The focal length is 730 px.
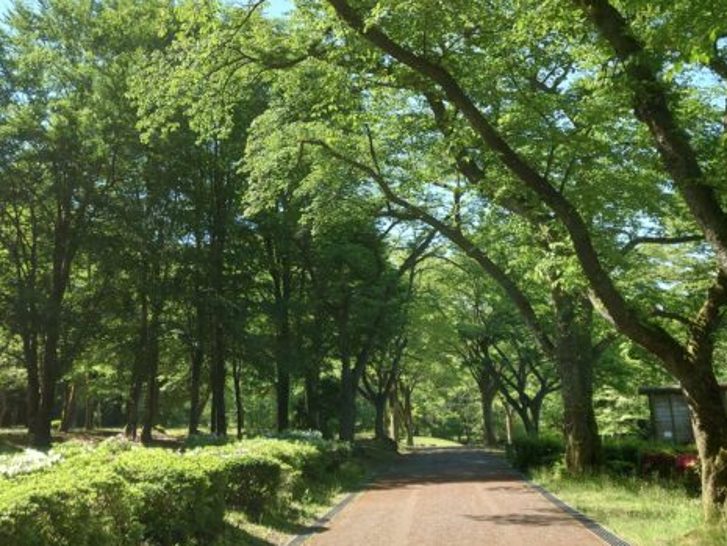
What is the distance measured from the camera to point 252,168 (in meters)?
17.8

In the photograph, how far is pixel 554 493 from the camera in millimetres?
15284

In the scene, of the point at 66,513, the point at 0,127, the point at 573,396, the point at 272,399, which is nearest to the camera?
the point at 66,513

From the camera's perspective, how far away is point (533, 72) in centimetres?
1443

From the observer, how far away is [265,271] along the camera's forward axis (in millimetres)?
31462

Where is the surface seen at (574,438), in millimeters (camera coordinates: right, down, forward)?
(4981, 3867, 17707)

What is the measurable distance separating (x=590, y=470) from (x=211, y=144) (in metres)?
17.8

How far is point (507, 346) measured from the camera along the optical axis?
139ft

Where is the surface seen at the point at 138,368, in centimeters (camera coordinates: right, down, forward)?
(-834, 348, 2736)

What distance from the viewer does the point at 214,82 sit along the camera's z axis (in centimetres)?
1160

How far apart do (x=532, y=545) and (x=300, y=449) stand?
6920 millimetres

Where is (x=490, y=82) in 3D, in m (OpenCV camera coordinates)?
(2.21, -3.33, 12.47)

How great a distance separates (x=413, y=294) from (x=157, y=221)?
12.7m

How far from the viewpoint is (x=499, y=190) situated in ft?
41.2

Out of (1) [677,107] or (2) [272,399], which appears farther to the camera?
(2) [272,399]

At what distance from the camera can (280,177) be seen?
1776 cm

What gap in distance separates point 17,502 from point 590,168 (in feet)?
40.9

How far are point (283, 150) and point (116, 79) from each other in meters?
11.8

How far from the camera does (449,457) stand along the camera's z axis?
3361 centimetres

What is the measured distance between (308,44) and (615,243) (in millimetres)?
10361

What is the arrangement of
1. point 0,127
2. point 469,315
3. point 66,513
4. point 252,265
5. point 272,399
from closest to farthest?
point 66,513 → point 0,127 → point 252,265 → point 469,315 → point 272,399

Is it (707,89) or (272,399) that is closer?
(707,89)

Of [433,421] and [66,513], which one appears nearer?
[66,513]
